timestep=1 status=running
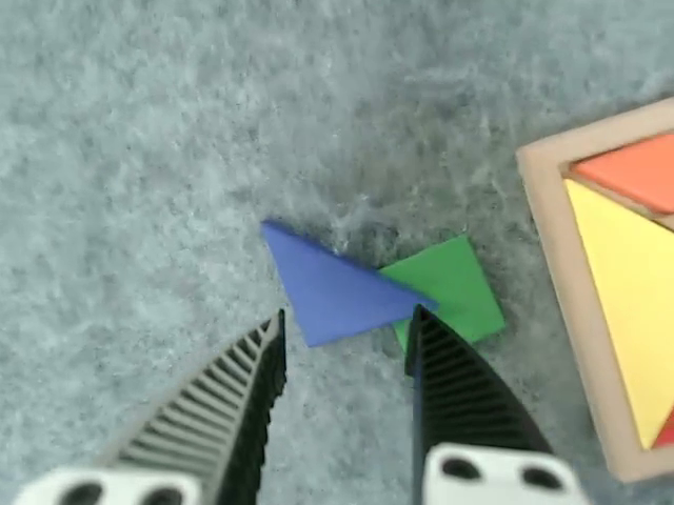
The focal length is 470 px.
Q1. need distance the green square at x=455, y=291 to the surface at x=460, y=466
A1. 9 cm

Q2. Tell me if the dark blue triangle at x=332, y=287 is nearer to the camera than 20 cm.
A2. yep

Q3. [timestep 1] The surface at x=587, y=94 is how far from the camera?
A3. 17 cm

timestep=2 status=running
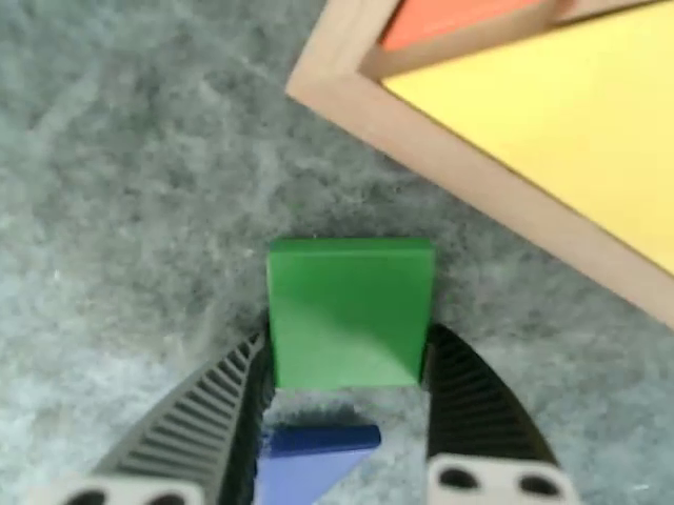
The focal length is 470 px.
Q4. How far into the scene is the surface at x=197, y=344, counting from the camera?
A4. 12 cm

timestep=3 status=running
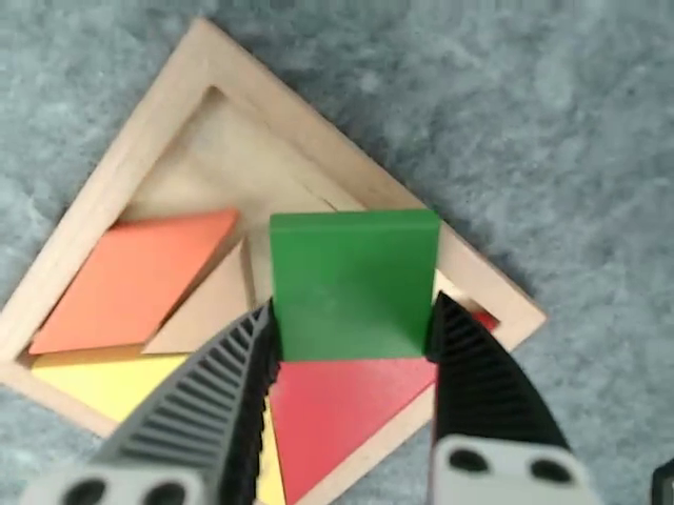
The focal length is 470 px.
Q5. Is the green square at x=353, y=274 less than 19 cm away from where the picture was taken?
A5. yep

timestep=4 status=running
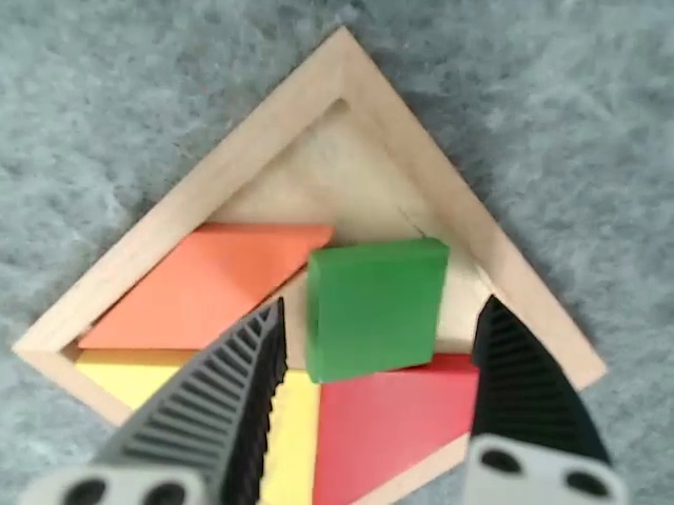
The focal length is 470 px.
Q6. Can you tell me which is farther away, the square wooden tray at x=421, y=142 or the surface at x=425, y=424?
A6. the surface at x=425, y=424

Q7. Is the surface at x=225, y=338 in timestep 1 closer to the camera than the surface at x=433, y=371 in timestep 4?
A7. nope

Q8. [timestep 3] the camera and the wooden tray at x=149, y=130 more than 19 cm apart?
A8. nope

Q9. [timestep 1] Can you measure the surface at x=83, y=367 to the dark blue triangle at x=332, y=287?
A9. 10 cm

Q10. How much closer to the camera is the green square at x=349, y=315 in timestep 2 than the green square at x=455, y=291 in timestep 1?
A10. 6 cm

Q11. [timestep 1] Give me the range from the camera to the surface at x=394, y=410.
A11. 18 cm

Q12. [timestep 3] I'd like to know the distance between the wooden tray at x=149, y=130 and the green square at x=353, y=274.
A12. 6 cm

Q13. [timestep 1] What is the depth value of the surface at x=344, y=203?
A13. 18 cm

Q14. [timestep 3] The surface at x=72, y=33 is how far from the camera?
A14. 11 cm

